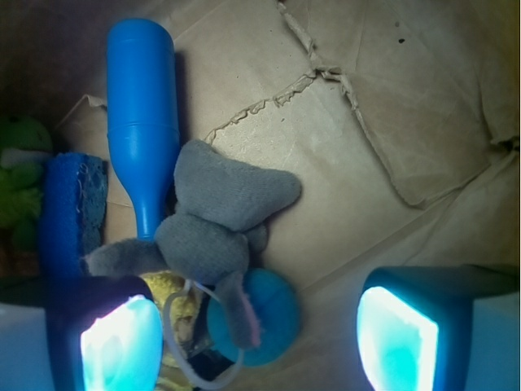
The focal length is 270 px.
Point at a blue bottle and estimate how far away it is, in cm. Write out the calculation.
Location: (143, 125)
Edge pixels: (108, 131), (177, 127)
Span in pixels = sqrt((177 - 108)^2 + (131 - 127)^2) = 69 px
Real span ≈ 3.1 cm
Depth = focal length * real span / span in pixels = 270 * 3.1 / 69 = 12.1 cm
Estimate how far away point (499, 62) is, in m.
0.10
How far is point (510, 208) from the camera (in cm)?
10.1
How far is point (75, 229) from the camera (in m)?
0.13
